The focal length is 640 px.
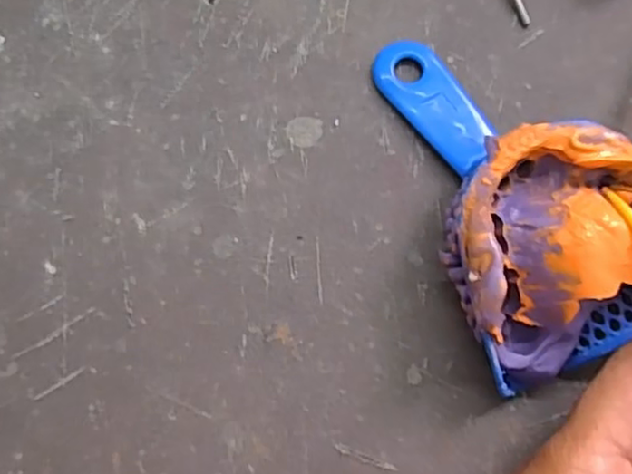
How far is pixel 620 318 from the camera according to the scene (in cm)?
18.1

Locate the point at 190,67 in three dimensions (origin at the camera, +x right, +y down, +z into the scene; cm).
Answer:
(-4.0, -5.5, 20.0)

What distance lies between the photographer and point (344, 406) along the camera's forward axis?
0.186 meters

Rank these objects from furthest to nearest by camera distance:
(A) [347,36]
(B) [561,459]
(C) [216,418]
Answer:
1. (A) [347,36]
2. (C) [216,418]
3. (B) [561,459]

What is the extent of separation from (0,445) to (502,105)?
0.589ft

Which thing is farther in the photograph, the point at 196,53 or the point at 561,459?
the point at 196,53

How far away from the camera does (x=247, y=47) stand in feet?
0.666

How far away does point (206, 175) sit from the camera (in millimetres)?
194

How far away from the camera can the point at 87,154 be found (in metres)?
0.193

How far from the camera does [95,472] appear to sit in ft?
0.583

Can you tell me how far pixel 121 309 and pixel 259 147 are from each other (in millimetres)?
64

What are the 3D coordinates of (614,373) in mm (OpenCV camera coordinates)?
(73, 33, 165)

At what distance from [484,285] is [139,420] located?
0.330 ft

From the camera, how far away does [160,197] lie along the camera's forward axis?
19.3 cm

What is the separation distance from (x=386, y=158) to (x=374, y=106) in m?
0.018

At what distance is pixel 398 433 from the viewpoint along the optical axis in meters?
0.186

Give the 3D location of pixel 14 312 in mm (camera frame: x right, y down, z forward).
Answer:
(-87, 22, 183)

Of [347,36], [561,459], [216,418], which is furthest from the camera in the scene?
[347,36]

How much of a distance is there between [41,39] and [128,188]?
59mm

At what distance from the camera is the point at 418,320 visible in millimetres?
192

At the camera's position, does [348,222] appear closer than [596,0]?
Yes

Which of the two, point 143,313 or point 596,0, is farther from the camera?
point 596,0

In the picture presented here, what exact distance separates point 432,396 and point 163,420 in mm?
76
